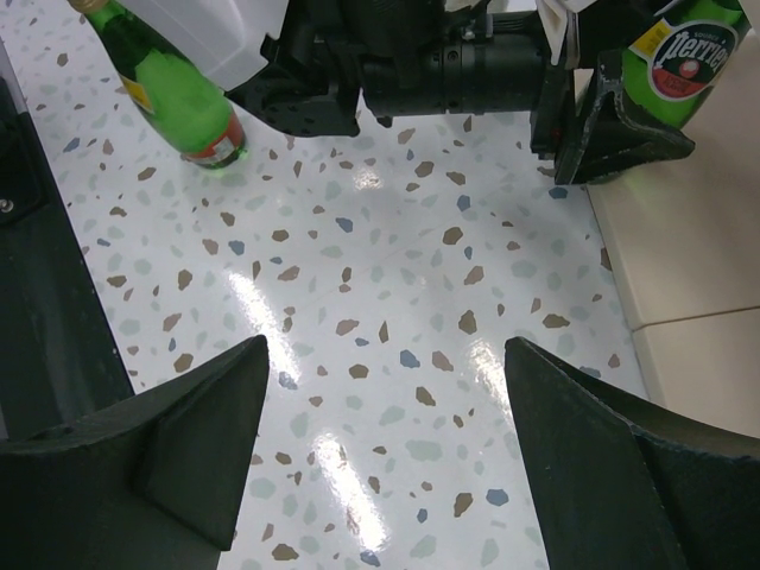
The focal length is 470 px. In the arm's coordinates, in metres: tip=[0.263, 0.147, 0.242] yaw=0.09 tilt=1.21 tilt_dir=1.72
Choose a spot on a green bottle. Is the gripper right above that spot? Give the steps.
Green bottle: pixel (673, 64)
Going straight down, the gripper lands at: (426, 409)
Gap right in the image ~ 0.150 m
Gap up in the image ~ 0.171 m
Image right, in the arm's axes = (cos(yaw), sin(yaw)) = (cos(0.09), sin(0.09)) = (0.996, 0.090)
Image up, in the arm's axes = (-sin(yaw), cos(yaw)) = (-0.090, 0.996)
Move = gap right * image right + gap up * image up = 0.150 * (0.996, 0.090) + 0.171 * (-0.090, 0.996) = (0.134, 0.184) m
Goal = tip + move = (0.263, 0.147) + (0.134, 0.184) = (0.397, 0.331) m
Length of the move = sqrt(0.134**2 + 0.184**2) = 0.228 m
Lined up (within 0.02 m)? 0.228 >= 0.02, so no
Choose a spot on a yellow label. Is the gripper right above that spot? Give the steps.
Yellow label: pixel (645, 46)
Going straight down, the gripper lands at: (426, 409)
Gap right in the image ~ 0.135 m
Gap up in the image ~ 0.181 m
Image right, in the arm's axes = (cos(yaw), sin(yaw)) = (cos(0.09), sin(0.09)) = (0.996, 0.090)
Image up, in the arm's axes = (-sin(yaw), cos(yaw)) = (-0.090, 0.996)
Move = gap right * image right + gap up * image up = 0.135 * (0.996, 0.090) + 0.181 * (-0.090, 0.996) = (0.118, 0.192) m
Goal = tip + move = (0.263, 0.147) + (0.118, 0.192) = (0.381, 0.339) m
Length of the move = sqrt(0.118**2 + 0.192**2) = 0.225 m
Lined up (within 0.02 m)? 0.225 >= 0.02, so no
